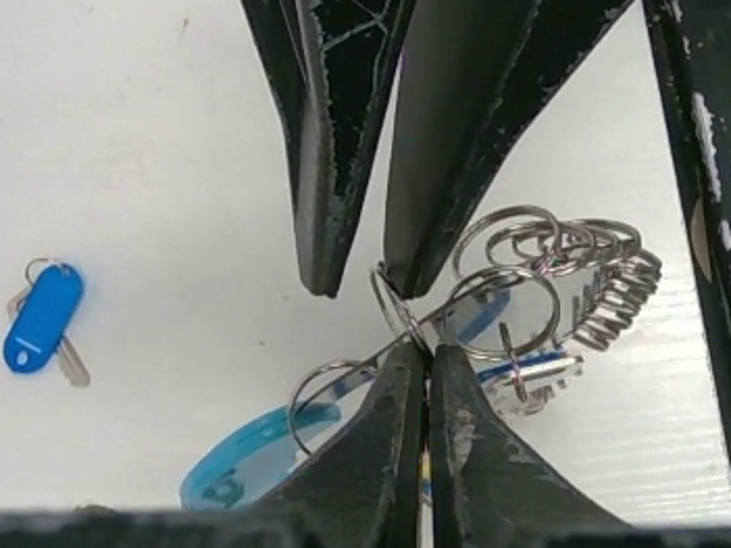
The blue-tagged key at x=44, y=315 is located 24.5 cm from the end effector's fingertips.
